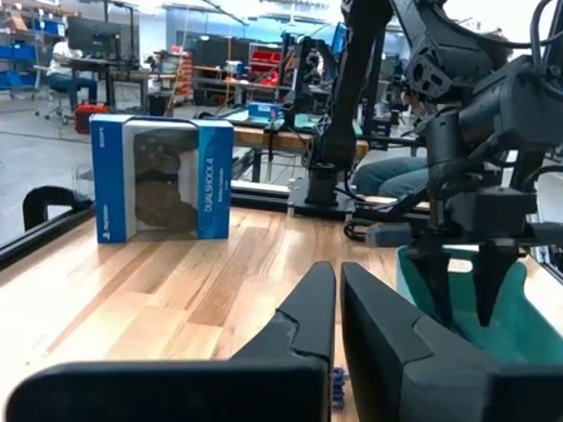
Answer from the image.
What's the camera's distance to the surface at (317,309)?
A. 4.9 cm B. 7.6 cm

B. 7.6 cm

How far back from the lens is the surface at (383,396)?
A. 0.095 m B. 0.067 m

B. 0.067 m

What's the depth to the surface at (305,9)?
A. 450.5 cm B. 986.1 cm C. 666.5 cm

A. 450.5 cm

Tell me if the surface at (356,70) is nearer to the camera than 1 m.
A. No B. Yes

B. Yes

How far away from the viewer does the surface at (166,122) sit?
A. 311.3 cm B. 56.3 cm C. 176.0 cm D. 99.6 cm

B. 56.3 cm

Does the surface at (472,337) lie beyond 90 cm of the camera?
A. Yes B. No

B. No

